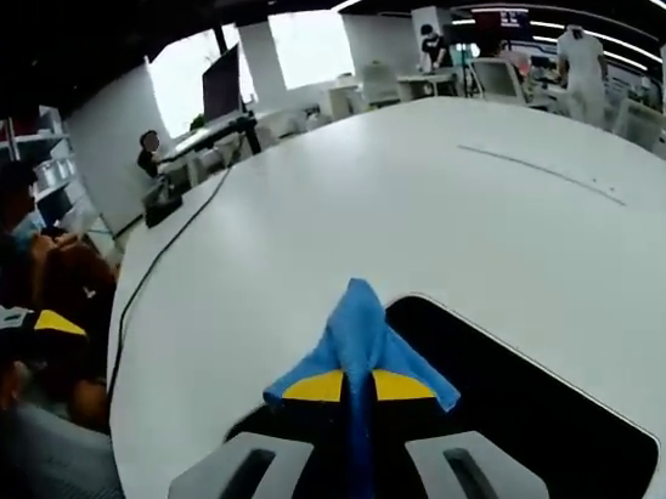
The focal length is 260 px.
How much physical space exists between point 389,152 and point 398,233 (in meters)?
0.232

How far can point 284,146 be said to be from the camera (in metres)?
0.630

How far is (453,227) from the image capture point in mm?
211

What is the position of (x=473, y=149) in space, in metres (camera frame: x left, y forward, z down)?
(-0.226, 0.351, -0.165)

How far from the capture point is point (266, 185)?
0.411 metres

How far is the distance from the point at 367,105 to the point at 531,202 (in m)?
3.315

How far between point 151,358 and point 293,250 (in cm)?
17.3

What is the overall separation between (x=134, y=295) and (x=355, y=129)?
58.9 centimetres

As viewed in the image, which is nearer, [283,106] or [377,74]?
[377,74]

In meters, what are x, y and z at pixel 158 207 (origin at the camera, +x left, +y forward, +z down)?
(0.381, 0.461, -0.095)

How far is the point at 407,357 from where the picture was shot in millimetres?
115

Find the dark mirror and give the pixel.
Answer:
(525, 427)

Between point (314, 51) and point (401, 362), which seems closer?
point (401, 362)

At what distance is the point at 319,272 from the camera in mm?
209

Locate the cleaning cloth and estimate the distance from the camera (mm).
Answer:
[359,325], 126 mm

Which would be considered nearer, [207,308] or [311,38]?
[207,308]

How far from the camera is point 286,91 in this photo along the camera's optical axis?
4133 millimetres

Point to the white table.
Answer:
(343, 191)

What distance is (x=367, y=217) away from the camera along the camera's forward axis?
25.5cm

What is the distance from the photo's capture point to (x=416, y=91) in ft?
10.541
